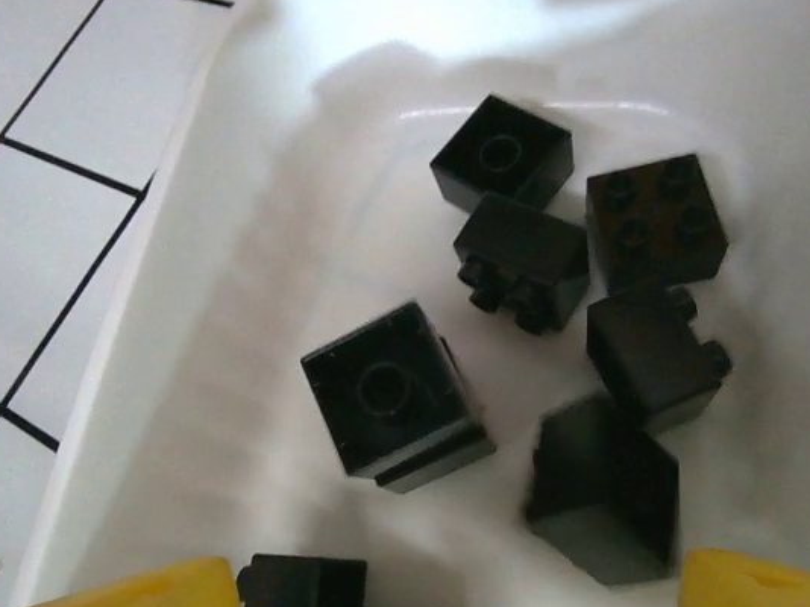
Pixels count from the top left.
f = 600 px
[request] With an aperture of 7 centimetres, is the gripper too narrow for the square black brick at (507, 152)? Write 1 for yes and 0 for no.
[reply] 0
[request] With respect to the white bin at (298, 220), is the square black brick at (507, 152) on the right or the left as seen in the photo?
[reply] right
